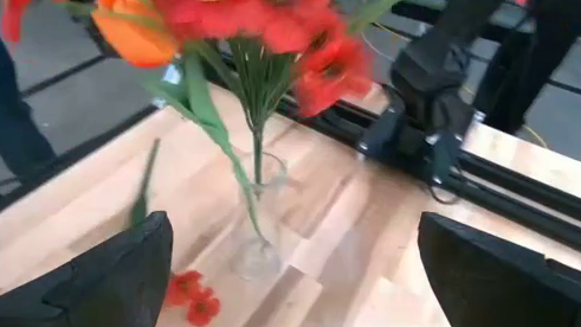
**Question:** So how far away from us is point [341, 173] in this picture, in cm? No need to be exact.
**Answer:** 54

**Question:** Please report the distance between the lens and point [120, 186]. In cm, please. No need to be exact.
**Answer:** 48

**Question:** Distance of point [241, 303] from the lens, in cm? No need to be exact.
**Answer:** 39

